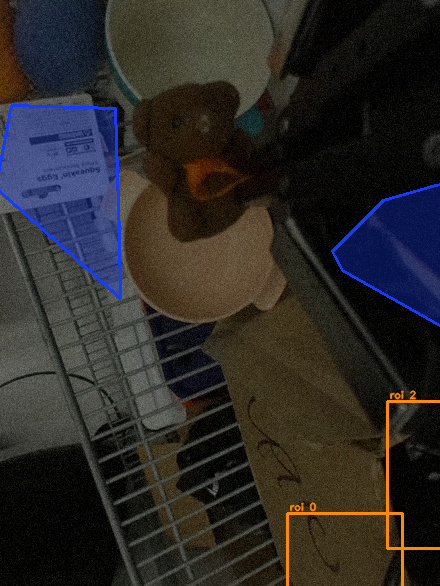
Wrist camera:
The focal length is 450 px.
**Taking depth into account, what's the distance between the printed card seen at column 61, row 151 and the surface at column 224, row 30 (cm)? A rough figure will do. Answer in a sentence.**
Between the printed card seen at column 61, row 151 and the surface at column 224, row 30, the distance is 17 centimetres.

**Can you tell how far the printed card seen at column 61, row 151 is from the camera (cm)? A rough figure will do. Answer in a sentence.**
The printed card seen at column 61, row 151 sits 33 centimetres from the camera.

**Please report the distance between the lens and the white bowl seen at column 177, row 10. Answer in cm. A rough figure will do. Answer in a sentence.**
The camera is separated from the white bowl seen at column 177, row 10 by 35 centimetres.

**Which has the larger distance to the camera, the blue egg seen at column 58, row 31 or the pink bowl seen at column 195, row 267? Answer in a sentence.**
Between the blue egg seen at column 58, row 31 and the pink bowl seen at column 195, row 267, the greater distance from the camera belongs to the pink bowl.

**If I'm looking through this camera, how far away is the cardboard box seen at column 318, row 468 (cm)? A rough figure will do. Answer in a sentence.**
The distance between the lens and the cardboard box seen at column 318, row 468 is 27 centimetres.

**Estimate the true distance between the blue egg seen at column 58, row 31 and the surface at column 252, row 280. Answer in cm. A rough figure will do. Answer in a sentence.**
The blue egg seen at column 58, row 31 and the surface at column 252, row 280 are 22 centimetres apart.

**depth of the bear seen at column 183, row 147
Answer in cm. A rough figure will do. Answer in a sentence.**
Seen from the camera, the bear seen at column 183, row 147 lies at a depth of 15 centimetres.

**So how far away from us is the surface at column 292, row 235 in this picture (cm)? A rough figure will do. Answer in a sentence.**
The range from the camera to the surface at column 292, row 235 is 12 centimetres.

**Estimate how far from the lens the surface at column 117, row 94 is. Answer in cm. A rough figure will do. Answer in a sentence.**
The image puts the surface at column 117, row 94 at a depth of 34 centimetres.

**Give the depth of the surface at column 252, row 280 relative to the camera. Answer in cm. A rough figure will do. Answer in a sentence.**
Relative to the camera, the surface at column 252, row 280 sits at a depth of 36 centimetres.

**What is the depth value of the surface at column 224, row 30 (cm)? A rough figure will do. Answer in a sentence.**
The surface at column 224, row 30 has a depth from the camera of 36 centimetres.

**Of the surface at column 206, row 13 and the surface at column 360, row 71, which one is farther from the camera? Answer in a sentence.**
Looking at the surface at column 360, row 71 and the surface at column 206, row 13, the one further back is the surface at column 206, row 13.

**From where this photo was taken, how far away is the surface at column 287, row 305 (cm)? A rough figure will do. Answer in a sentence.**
Relative to the camera, the surface at column 287, row 305 sits at a depth of 35 centimetres.

